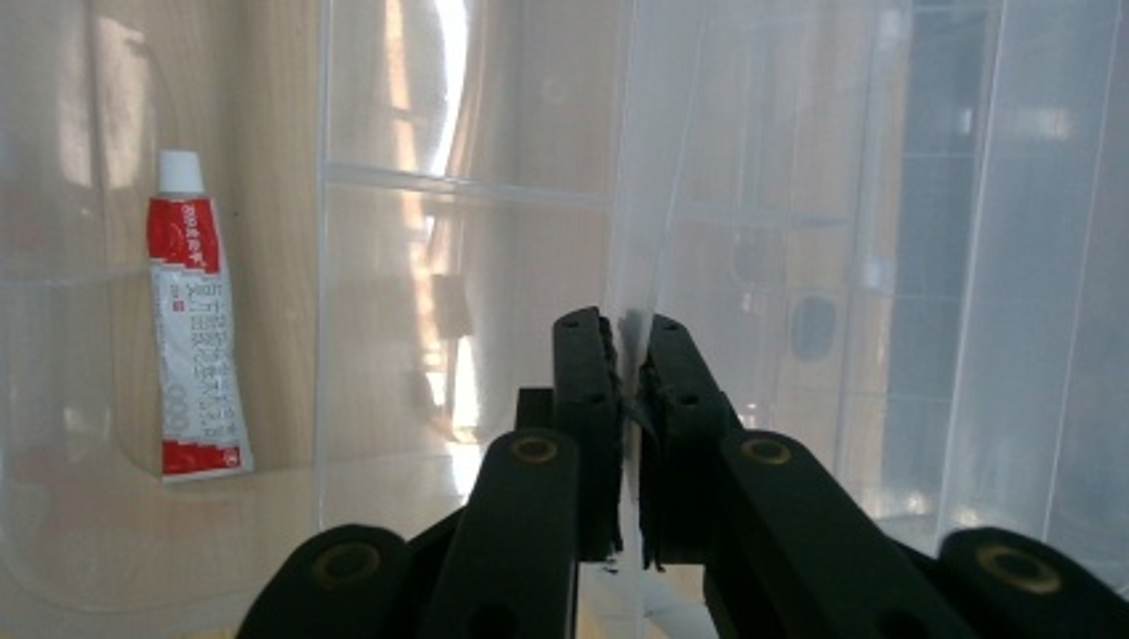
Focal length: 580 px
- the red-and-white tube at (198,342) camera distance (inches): 9
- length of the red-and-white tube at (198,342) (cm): 14
